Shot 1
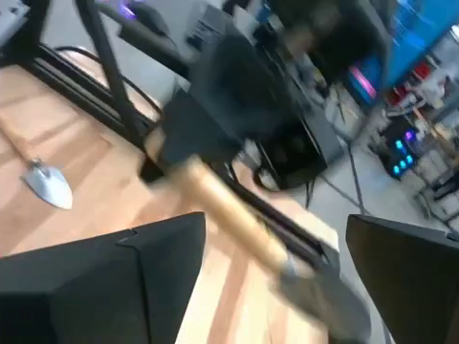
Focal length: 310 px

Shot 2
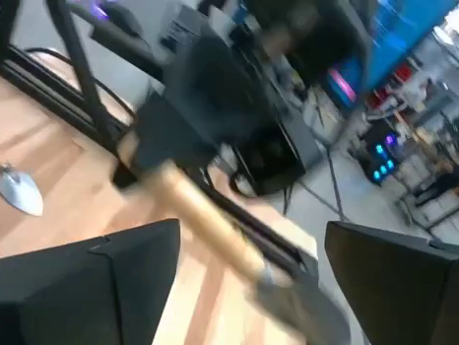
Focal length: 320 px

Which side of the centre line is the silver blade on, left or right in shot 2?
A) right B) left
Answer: B
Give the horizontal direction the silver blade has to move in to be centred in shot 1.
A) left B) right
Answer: B
